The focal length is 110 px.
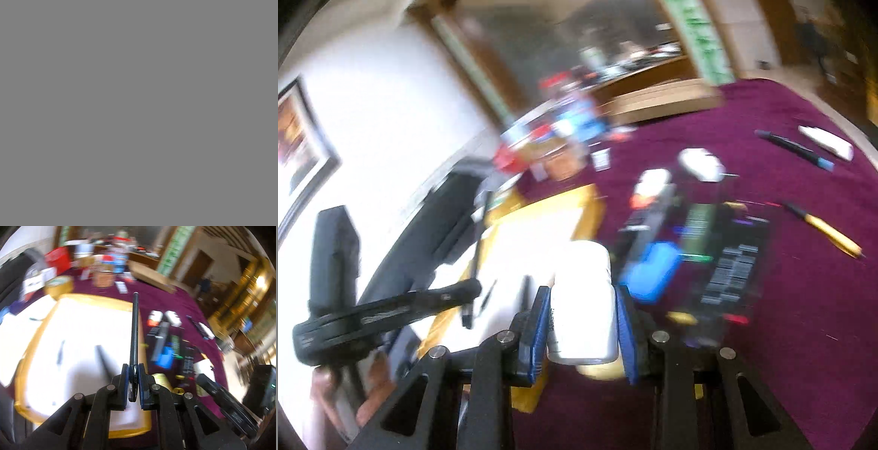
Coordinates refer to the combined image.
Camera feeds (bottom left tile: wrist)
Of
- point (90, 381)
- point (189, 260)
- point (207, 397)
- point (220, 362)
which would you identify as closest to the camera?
point (90, 381)

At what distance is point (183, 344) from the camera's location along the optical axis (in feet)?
1.083

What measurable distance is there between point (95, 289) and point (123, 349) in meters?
0.284

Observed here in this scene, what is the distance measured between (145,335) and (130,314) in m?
0.079

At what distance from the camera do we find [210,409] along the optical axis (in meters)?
0.221

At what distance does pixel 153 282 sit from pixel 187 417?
24.60 inches

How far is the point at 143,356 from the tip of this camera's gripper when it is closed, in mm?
131

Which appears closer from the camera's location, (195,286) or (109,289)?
(109,289)

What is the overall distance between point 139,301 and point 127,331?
0.197 metres

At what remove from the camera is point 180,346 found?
1.040 ft

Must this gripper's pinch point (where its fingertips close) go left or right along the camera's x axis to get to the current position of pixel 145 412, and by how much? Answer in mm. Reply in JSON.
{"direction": "right", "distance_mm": 27}

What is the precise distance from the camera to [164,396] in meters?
0.069

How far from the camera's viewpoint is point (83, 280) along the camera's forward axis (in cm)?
38.3

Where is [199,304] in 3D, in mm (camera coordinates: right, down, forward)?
(2019, -1069, 2654)

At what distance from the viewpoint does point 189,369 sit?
0.273 metres

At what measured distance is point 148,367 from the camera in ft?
0.808

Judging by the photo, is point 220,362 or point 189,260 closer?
point 220,362

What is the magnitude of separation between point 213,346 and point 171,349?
12.79 inches

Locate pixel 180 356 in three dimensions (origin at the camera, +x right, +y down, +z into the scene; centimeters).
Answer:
(13.9, 5.0, 29.0)

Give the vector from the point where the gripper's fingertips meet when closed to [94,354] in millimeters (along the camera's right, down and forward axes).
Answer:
(-81, -4, 85)

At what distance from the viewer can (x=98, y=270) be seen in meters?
0.326

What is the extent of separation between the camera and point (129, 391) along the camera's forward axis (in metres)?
0.107

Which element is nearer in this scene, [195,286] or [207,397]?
[207,397]

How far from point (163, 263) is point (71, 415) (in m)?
1.567

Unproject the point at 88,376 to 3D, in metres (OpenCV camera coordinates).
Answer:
(-0.084, 0.070, 0.183)

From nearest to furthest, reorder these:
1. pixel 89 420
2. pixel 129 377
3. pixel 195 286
pixel 89 420 < pixel 129 377 < pixel 195 286

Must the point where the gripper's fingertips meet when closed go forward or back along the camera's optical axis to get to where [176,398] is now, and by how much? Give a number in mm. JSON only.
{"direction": "back", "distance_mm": 61}
